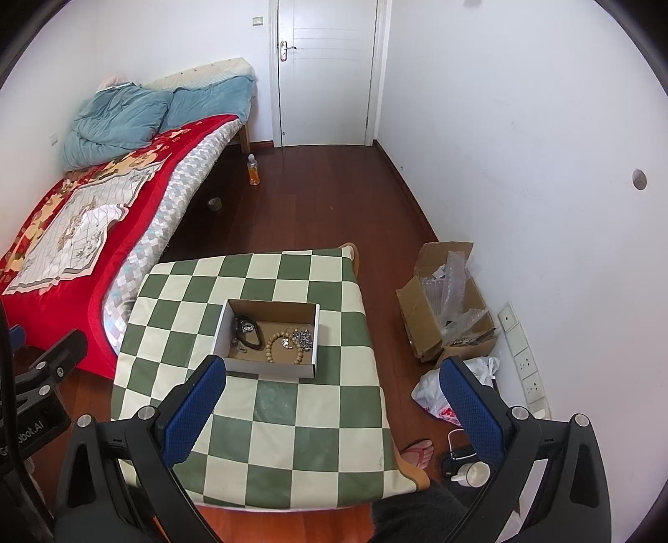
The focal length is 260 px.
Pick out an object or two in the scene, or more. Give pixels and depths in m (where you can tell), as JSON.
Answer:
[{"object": "small open cardboard box", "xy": [272, 308], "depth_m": 0.470}, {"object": "green-and-cream checked table", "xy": [267, 439], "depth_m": 0.364}, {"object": "white bag", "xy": [433, 394], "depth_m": 0.732}, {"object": "black band", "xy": [251, 334]}, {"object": "wooden bead bracelet", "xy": [284, 349]}, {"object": "sandal", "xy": [419, 452], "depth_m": 0.661}]

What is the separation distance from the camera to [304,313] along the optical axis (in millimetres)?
479

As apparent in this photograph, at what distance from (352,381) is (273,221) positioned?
1153 millimetres

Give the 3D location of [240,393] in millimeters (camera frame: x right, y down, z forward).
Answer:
(-164, 195, 411)

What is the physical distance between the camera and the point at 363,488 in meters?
0.32

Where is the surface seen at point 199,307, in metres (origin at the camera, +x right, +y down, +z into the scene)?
(-0.295, 0.053, 0.519)

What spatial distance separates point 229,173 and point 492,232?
1.83 meters

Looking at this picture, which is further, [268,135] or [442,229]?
[268,135]

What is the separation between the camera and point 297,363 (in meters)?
0.45

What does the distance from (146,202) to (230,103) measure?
4.114 feet

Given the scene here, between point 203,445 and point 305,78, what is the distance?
7.653 ft

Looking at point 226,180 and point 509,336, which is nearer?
point 509,336

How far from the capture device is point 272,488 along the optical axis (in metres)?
0.31

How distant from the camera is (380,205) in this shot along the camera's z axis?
1.54m

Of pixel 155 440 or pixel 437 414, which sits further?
pixel 437 414

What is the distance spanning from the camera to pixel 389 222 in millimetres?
1440

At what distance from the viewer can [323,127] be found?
6.580 feet

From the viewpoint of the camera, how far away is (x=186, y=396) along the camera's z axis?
0.241 feet
